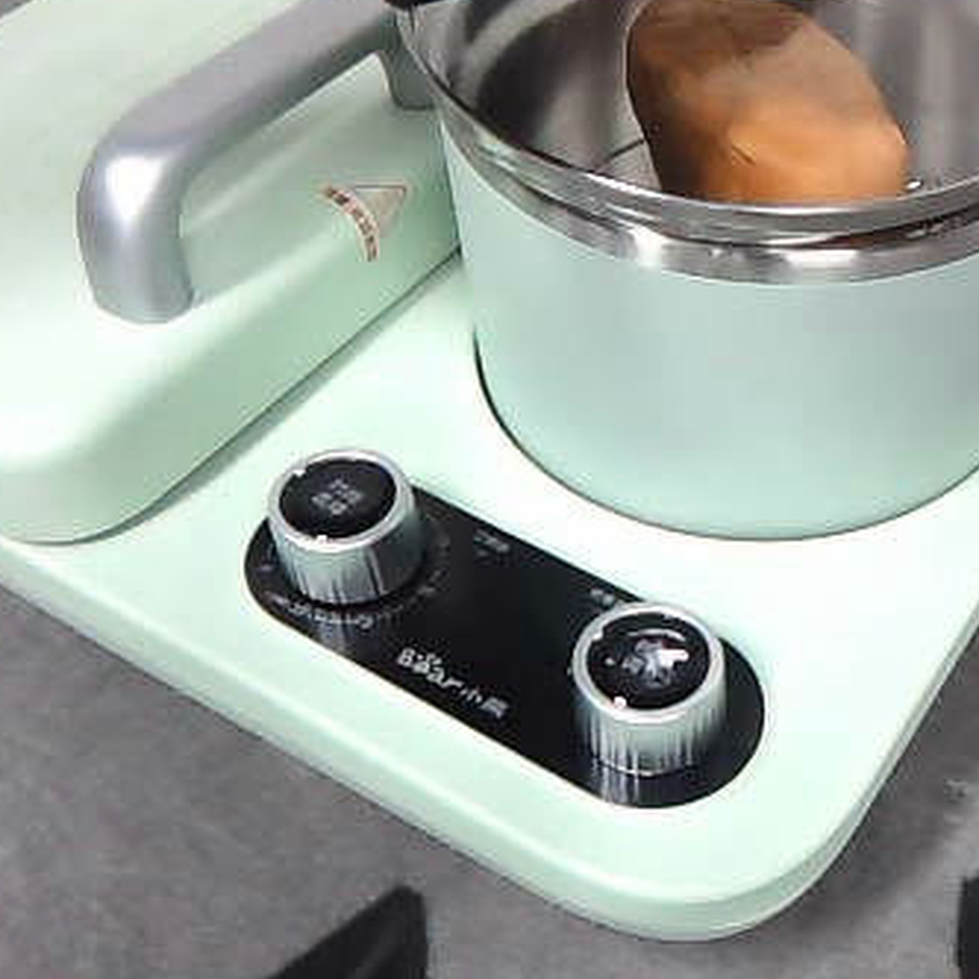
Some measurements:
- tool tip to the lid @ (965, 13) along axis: 26.8cm
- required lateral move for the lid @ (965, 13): Right
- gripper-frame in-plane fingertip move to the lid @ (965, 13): Right 7.1cm, then up 9.1cm
